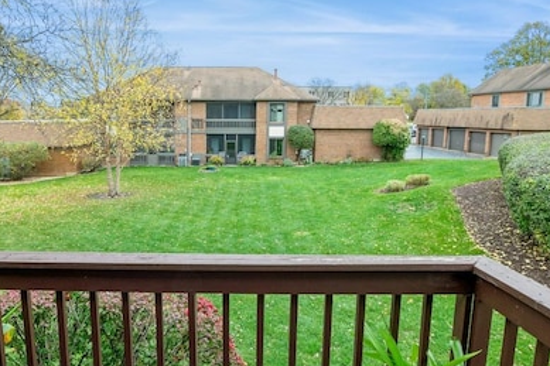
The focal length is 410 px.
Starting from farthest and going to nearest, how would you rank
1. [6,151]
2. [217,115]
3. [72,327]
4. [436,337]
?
1. [217,115]
2. [6,151]
3. [436,337]
4. [72,327]

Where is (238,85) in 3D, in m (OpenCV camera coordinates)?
(-2.57, -6.47, 26.57)

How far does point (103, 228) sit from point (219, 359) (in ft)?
26.4

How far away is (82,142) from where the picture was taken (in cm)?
1333

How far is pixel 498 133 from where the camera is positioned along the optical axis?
2862 cm

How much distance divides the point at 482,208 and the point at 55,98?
9.41m

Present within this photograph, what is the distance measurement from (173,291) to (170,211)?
10262mm

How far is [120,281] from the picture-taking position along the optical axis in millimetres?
1795

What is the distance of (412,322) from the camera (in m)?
5.68

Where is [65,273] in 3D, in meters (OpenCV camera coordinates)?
(-0.97, 0.42, 1.75)

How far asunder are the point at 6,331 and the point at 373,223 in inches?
359

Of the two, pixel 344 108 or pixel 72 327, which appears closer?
pixel 72 327

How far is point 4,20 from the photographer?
5.84m

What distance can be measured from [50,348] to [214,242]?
6543 mm

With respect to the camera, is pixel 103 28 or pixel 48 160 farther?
pixel 48 160

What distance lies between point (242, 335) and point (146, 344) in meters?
2.72

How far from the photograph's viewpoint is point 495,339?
17.3 feet

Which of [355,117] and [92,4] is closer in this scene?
[92,4]

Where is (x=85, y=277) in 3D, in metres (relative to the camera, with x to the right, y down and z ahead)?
(-0.88, 0.44, 1.77)

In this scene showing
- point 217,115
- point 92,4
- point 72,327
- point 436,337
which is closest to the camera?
point 72,327

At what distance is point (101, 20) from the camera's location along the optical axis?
516 inches

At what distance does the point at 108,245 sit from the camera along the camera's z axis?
847 cm

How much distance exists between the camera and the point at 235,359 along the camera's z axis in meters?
2.90
